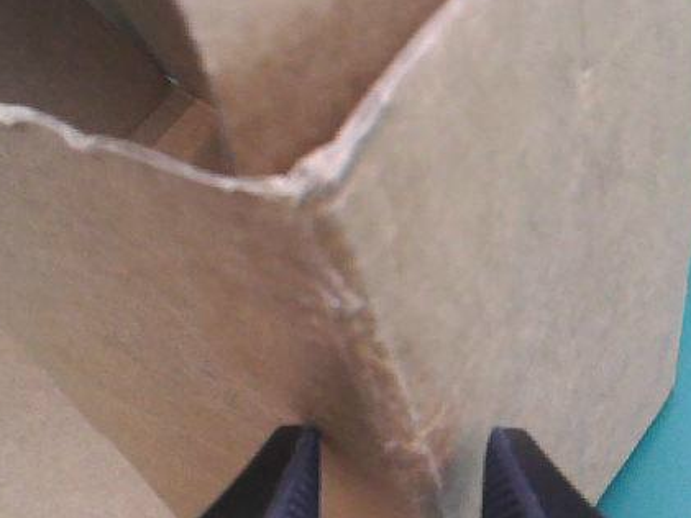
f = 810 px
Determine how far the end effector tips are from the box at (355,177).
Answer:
2.4 inches in a straight line.
